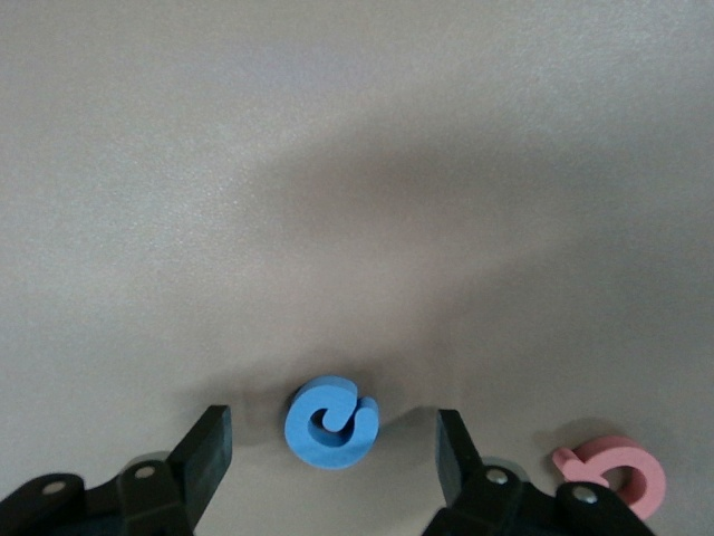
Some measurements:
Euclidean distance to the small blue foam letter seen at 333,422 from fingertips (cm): 1.8
